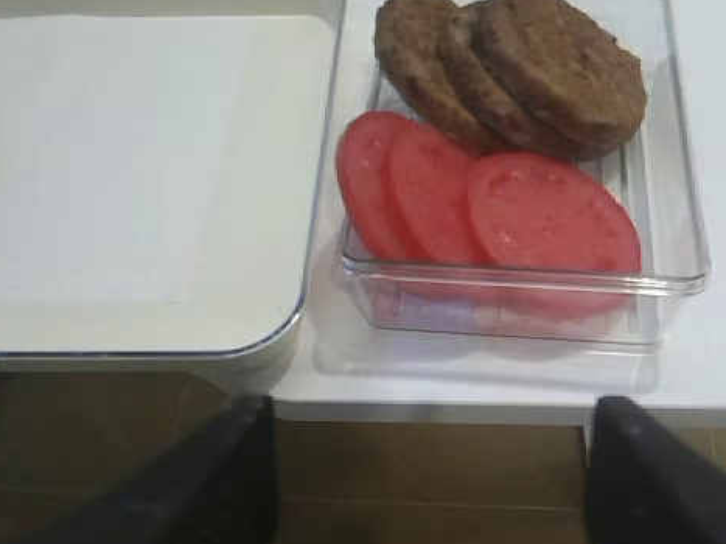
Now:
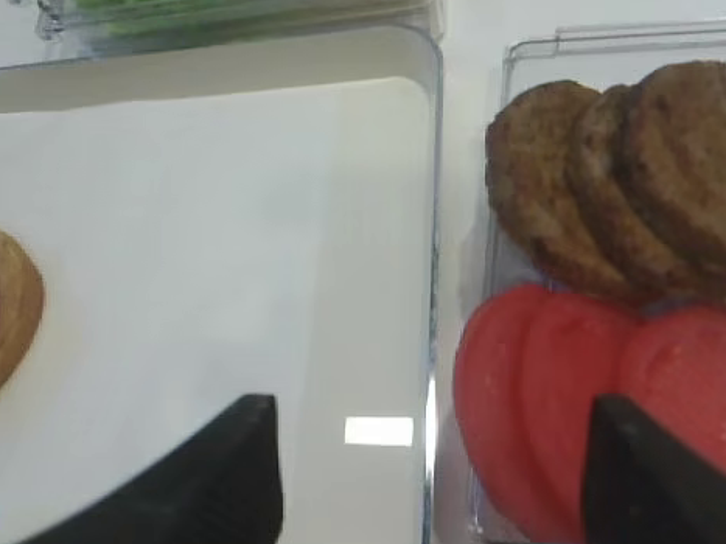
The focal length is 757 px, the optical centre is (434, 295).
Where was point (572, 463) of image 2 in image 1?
[426, 222]
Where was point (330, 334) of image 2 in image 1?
[232, 183]
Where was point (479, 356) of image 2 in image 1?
[358, 142]
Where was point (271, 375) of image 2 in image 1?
[175, 209]
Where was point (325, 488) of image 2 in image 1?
[216, 288]
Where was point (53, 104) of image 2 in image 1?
out of view
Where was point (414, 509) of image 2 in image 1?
[294, 300]
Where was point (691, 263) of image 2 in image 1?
[526, 110]
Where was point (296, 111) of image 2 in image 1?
[218, 32]
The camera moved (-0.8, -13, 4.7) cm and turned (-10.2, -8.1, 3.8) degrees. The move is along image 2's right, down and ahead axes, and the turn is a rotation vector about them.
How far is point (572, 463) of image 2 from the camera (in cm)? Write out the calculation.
In image 1: (426, 222)
Lens distortion: small
Without the rotation = (426, 222) rotated by (10.2, 8.1, -3.8) degrees = (526, 78)
Shift in y = 78 - 463 = -385 px
Pixels from centre = 78 - 295 = -217 px
Depth = (focal length * move down - pixels from centre * move ahead) / shift = (757 * (-13) - (-217) * 4.7) / (-385) = (-9841 - (-1019.9)) / (-385) = -8821.1 / (-385) = 22.9 cm
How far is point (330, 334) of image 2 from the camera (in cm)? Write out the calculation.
In image 1: (232, 183)
Lens distortion: small
Without the rotation = (232, 183) rotated by (10.2, 8.1, -3.8) degrees = (326, 56)
Shift in y = 56 - 334 = -278 px
Pixels from centre = 56 - 295 = -239 px
Depth = (focal length * move down - pixels from centre * move ahead) / shift = (757 * (-13) - (-239) * 4.7) / (-278) = (-9841 - (-1123.3)) / (-278) = -8717.7 / (-278) = 31.4 cm
